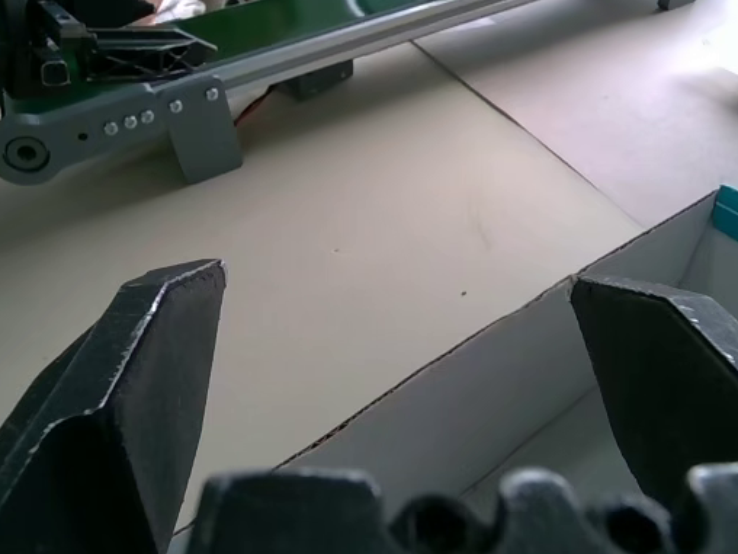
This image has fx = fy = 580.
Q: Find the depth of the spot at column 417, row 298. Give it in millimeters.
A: 297
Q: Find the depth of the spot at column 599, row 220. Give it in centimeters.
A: 32.6
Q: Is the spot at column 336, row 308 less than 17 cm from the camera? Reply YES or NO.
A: NO
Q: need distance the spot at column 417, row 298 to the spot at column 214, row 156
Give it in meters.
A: 0.167
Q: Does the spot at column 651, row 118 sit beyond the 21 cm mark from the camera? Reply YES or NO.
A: YES
